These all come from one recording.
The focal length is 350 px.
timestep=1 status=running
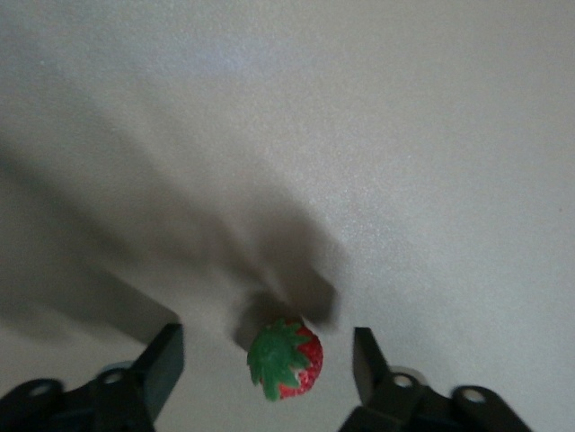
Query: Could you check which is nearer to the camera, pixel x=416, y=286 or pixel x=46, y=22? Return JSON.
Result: {"result": "pixel x=46, y=22"}
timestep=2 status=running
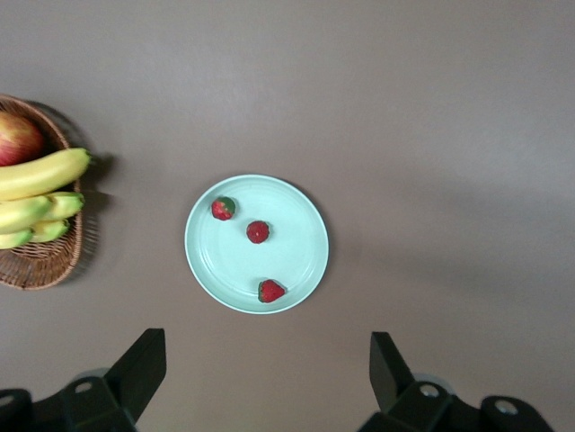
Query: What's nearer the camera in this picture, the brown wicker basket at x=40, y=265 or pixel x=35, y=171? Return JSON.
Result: {"result": "pixel x=35, y=171"}
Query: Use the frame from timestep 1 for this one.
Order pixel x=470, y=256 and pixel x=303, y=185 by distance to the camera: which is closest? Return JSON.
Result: {"result": "pixel x=303, y=185"}
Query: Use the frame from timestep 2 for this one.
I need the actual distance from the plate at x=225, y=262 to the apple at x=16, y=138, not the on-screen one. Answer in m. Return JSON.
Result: {"result_m": 0.307}
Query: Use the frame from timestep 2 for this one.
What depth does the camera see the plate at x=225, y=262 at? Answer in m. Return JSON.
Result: {"result_m": 0.509}
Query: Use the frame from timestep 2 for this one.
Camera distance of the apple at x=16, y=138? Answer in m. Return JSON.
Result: {"result_m": 0.433}
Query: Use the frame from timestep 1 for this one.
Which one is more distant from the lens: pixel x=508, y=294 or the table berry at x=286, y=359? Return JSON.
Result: {"result": "pixel x=508, y=294"}
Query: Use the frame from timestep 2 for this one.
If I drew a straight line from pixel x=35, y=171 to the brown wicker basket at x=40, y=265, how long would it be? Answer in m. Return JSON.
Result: {"result_m": 0.183}
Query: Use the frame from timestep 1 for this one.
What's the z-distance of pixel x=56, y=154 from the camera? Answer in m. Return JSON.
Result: {"result_m": 0.119}
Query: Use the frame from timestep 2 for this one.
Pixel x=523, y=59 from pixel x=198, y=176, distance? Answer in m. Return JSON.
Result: {"result_m": 0.433}
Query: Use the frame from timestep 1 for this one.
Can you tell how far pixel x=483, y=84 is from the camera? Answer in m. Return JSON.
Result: {"result_m": 0.139}
